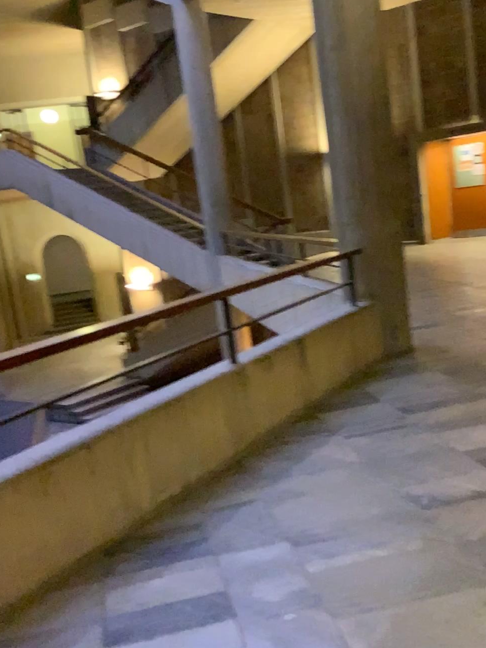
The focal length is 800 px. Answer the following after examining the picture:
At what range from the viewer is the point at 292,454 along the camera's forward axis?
4238mm

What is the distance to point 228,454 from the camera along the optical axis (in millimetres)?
4380

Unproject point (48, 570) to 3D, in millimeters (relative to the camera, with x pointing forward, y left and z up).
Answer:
(3217, 783, -996)

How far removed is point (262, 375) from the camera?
15.7 ft

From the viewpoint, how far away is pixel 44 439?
11.1 ft

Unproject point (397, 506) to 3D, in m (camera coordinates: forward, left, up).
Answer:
(3.39, -0.67, -0.79)

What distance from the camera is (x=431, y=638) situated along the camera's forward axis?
2.39m

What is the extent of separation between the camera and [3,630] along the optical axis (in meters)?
2.83

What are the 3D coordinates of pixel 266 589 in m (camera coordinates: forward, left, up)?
(2.84, -0.08, -0.96)

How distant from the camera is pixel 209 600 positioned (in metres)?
2.82

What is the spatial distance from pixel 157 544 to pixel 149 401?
0.79 metres

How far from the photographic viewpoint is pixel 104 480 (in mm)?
3566

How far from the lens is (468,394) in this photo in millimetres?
4799
